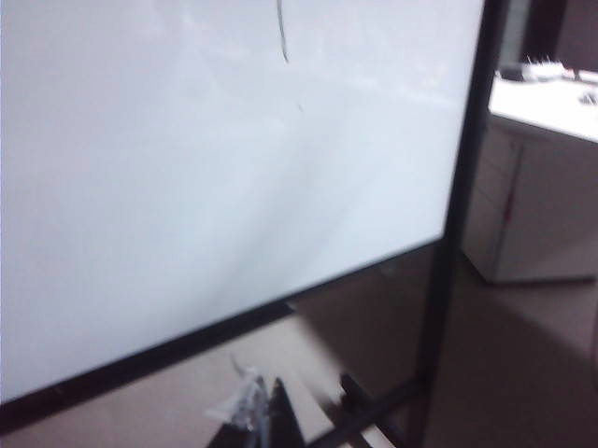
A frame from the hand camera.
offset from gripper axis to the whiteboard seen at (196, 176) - Left 10.5 cm, down 8.5 cm
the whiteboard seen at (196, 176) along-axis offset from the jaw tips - 33.2 cm
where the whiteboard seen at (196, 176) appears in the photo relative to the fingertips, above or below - Above
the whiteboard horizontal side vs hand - Left
